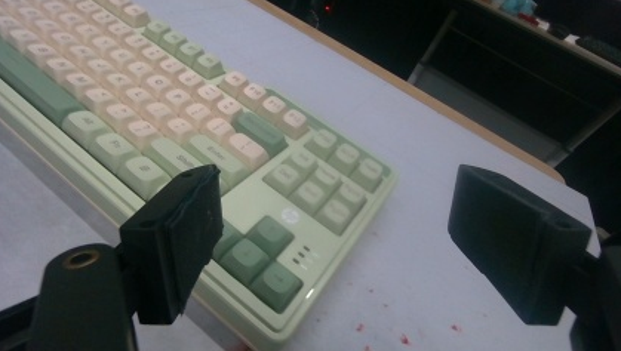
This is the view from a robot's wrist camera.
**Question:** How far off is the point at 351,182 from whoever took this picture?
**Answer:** around 20.4 centimetres

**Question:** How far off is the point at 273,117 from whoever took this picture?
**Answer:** around 23.0 centimetres

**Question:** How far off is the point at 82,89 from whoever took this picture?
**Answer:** around 19.5 centimetres

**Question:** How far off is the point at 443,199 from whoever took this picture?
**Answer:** around 29.1 centimetres

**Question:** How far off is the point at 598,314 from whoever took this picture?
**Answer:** around 6.1 centimetres

